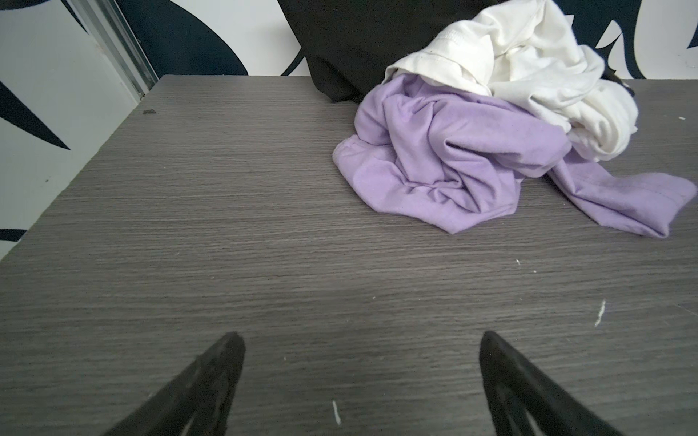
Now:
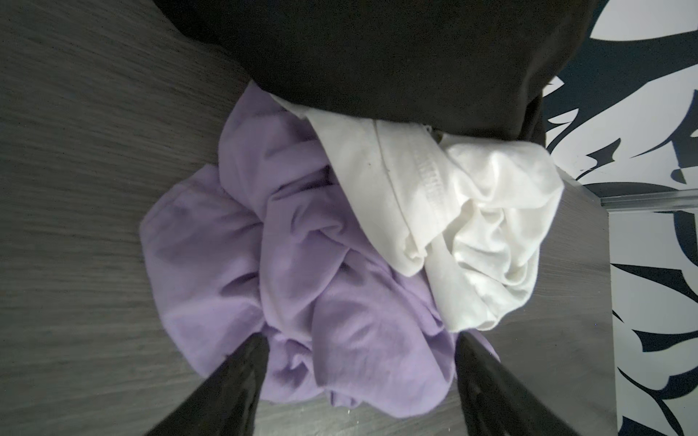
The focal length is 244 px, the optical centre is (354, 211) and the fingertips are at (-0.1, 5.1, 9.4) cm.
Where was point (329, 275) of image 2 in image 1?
[429, 116]
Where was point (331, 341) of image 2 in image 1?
[444, 133]
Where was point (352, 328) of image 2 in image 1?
[456, 127]
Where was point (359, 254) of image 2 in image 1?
[441, 101]
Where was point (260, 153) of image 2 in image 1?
[374, 95]
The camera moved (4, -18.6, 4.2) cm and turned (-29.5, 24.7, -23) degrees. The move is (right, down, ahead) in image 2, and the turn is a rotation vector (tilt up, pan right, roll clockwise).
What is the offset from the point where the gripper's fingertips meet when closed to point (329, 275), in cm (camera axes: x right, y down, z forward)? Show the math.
In image 1: (429, 116)
Lens distortion: small
With the camera's turn undone = (429, 116) rotated by (29.5, -24.7, 23) degrees = (400, -30)
Disparity in y = -30 - 275 = -305 px
Pixels from centre = -30 - 211 = -241 px
Depth = (focal length × move down - pixels from centre × move ahead) / disparity = (244 × (-18.6) - (-241) × 4.2) / (-305) = (-4538.4 - (-1012.2)) / (-305) = -3526.2 / (-305) = 11.6 cm
Right of the camera ≈ -1.1 cm
Down from the camera ≈ 2.9 cm
Offset = (right, down, depth) - fingertips = (-1.1, 2.9, 11.6) - (-0.1, 5.1, 9.4) = (-1.0, -2.2, 2.2) cm
Between the fingers? no
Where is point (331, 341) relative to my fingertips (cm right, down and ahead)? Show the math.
In image 1: (444, 133)
Lens distortion: small
With the camera's turn undone = (444, 133) rotated by (29.5, -24.7, 23) degrees = (402, 7)
Disparity in y = 7 - 341 = -334 px
Pixels from centre = 7 - 211 = -204 px
Depth = (focal length × move down - pixels from centre × move ahead) / disparity = (244 × (-18.6) - (-204) × 4.2) / (-334) = (-4538.4 - (-856.8)) / (-334) = -3681.6 / (-334) = 11.0 cm
Right of the camera ≈ -1.0 cm
Down from the camera ≈ 5.5 cm
Offset = (right, down, depth) - fingertips = (-1.0, 5.5, 11.0) - (-0.1, 5.1, 9.4) = (-0.9, 0.4, 1.6) cm
Between the fingers? maybe
